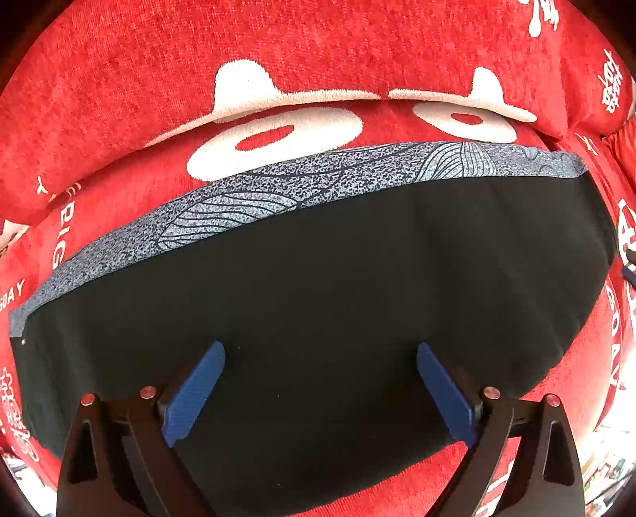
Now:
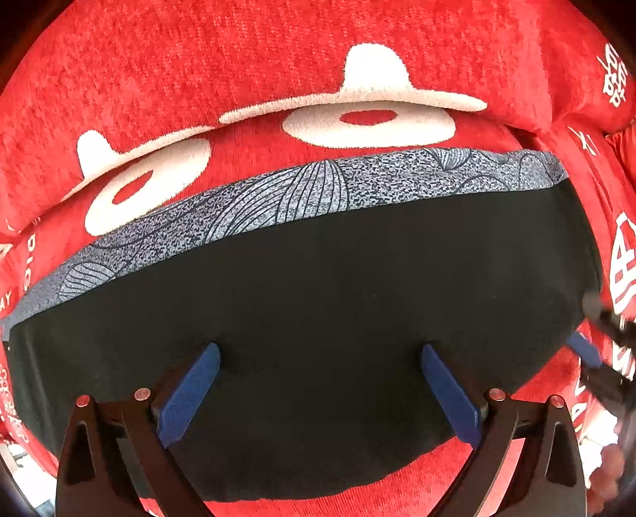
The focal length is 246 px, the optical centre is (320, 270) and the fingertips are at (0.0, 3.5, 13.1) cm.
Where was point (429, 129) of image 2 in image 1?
[503, 133]
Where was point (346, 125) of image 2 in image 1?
[457, 121]
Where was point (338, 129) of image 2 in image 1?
[454, 123]
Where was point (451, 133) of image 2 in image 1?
[514, 137]
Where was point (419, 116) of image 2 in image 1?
[495, 123]
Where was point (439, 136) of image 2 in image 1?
[508, 139]
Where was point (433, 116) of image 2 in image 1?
[502, 124]
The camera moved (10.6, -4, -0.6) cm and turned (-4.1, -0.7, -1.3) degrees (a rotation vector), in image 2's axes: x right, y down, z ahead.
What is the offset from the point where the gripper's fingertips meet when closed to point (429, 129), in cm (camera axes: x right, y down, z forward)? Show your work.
Match in image 1: (503, 133)
Lens distortion: too large to triangulate
Depth by eye: about 14.3 cm
Right of the camera: about 7.9 cm
Down from the camera: about -10.1 cm
From the fingertips = (right, down, depth) - fingertips = (7.9, -10.1, 14.3) - (0.0, 3.5, 13.1) = (7.9, -13.6, 1.2) cm
Between the fingers? no
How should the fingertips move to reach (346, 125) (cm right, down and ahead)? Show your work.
Match in image 1: (457, 121)
Lens distortion: too large to triangulate
Depth by eye: about 14.1 cm
Right of the camera: about 1.7 cm
Down from the camera: about -9.5 cm
From the fingertips = (right, down, depth) - fingertips = (1.7, -9.5, 14.1) - (0.0, 3.5, 13.1) = (1.7, -13.0, 1.0) cm
Between the fingers? no
